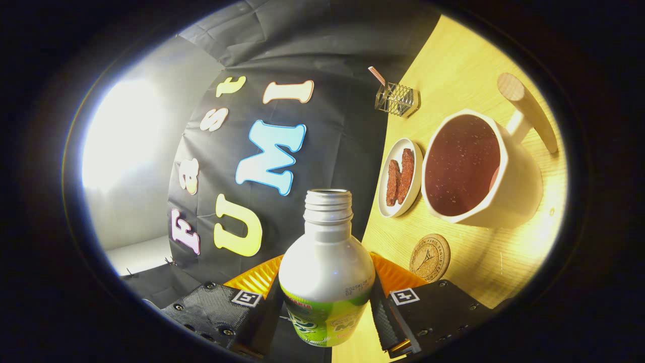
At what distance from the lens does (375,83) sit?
638 millimetres

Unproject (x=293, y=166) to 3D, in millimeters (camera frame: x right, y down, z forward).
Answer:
(-144, -103, 663)

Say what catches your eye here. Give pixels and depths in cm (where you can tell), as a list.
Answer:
- small wire holder (397, 98)
- small white dish (401, 177)
- silver bottle (326, 262): 8.4 cm
- wooden table (463, 65)
- round cork coaster (430, 257): 17.6 cm
- white cup (481, 169)

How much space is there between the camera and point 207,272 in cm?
71.4

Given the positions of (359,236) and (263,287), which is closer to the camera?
(263,287)

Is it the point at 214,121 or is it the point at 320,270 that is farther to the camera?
the point at 214,121

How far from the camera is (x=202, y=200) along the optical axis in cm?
71.9

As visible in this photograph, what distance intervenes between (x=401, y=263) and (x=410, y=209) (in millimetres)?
115

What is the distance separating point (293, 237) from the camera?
2.168 ft

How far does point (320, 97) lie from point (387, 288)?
31.79 inches

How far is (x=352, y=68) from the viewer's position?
649 mm

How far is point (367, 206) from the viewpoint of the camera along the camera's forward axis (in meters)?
0.634

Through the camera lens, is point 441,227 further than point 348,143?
No

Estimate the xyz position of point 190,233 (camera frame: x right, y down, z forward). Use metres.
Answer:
(-0.862, 0.325, 0.730)

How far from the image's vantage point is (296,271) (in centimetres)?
8.5

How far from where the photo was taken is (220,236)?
697mm

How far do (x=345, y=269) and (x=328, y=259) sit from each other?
0.48 inches

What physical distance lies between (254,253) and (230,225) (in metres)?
0.200
